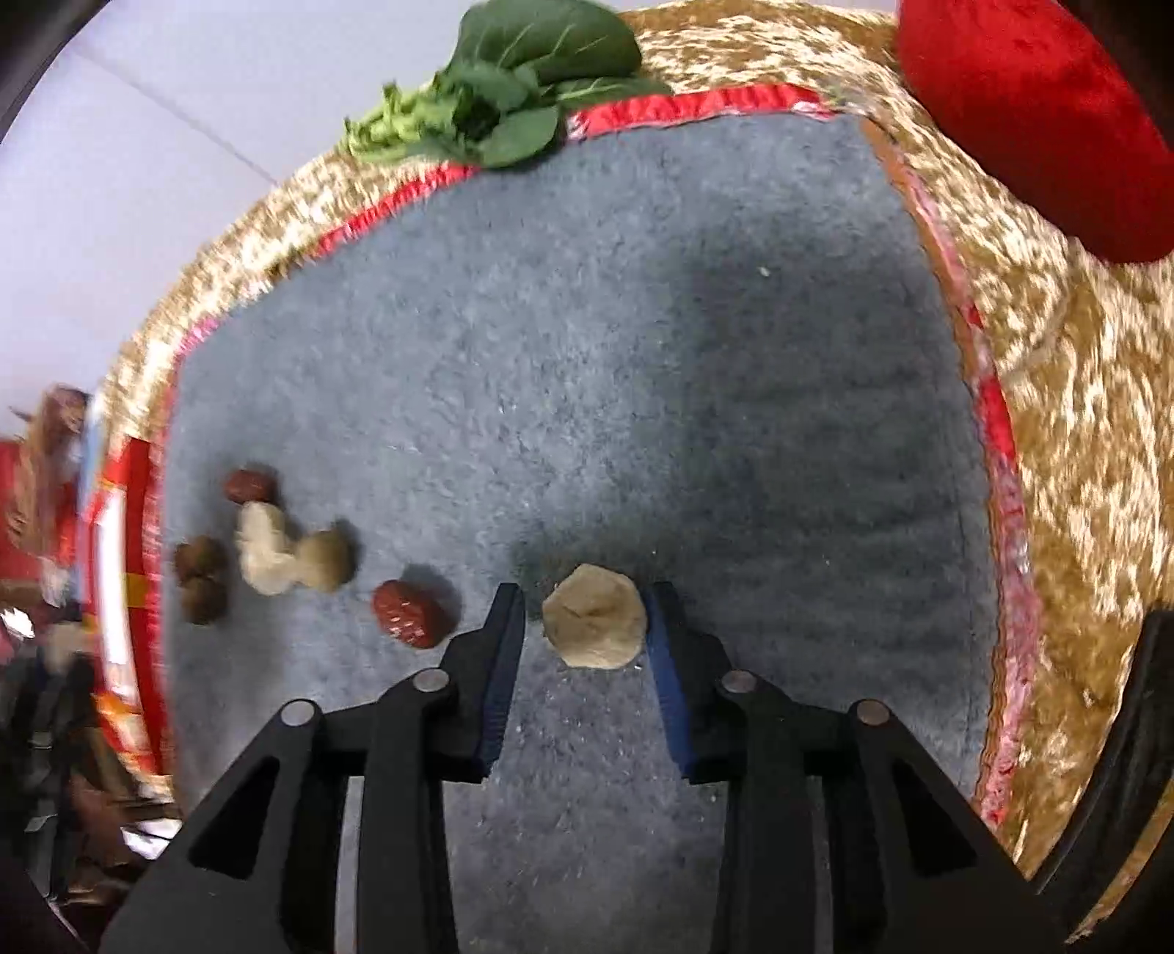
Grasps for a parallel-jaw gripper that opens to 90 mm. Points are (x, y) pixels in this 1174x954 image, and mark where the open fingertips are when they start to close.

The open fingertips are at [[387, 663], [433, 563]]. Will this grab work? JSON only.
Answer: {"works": true}

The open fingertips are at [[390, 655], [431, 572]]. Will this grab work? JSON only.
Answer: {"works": true}

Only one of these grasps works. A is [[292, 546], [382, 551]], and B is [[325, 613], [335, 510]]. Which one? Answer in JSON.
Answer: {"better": "B", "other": "blocked"}

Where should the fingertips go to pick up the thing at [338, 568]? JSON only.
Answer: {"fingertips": [[302, 623], [366, 492]]}

